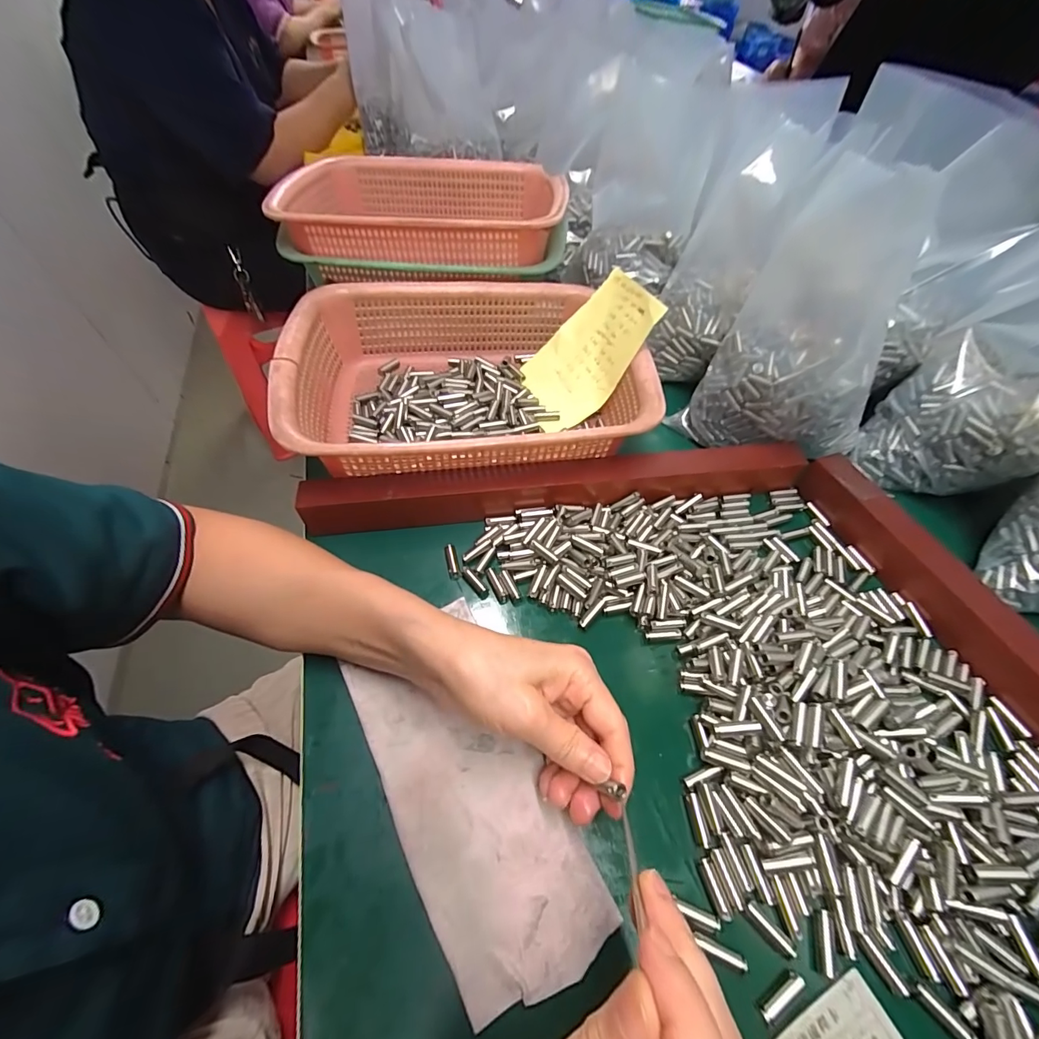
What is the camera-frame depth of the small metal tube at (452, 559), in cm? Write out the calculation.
Opposite edges: (449, 544), (455, 578)
Physical span across the view: about 2.6 cm
Span in the image = sqrt((455 - 449)^2 + (578 - 544)^2) = 35 px
Focal length: about 440 px
Depth = focal length * physical span / span in the image = 440 * 2.6 / 35 = 32.7 cm
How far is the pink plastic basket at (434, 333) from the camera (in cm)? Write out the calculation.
Opposite edges: (268, 379), (660, 379)
Physical span across the view: about 34.7 cm
Span in the image = 660 - 268 = 392 px
Depth = focal length * physical span / span in the image = 440 * 34.7 / 392 = 38.9 cm
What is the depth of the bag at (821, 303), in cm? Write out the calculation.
Opposite edges: (916, 166), (753, 443)
Physical span across the view: about 25.4 cm
Span in the image = sqrt((916 - 753)^2 + (443 - 166)^2) = 321 px
Depth = focal length * physical span / span in the image = 440 * 25.4 / 321 = 34.8 cm
